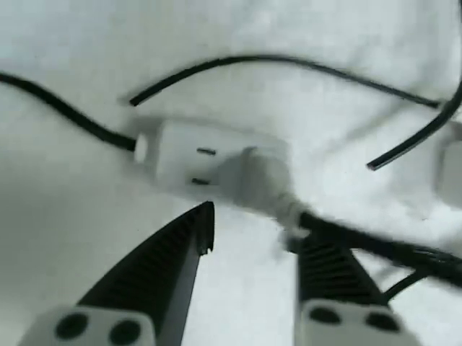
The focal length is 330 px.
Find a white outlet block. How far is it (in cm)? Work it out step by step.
Position in the image: (193, 158)
Endpoints: (202, 197), (216, 126)
Span in pixels = √((216 - 202)² + (197 - 126)²) = 72 px
Actual span ≈ 2.8 cm
Distance = focal length × actual span / span in pixels = 330 × 2.8 / 72 = 12.8 cm
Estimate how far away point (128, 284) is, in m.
0.090
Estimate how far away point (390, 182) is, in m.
0.146
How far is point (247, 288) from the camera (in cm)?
14.5
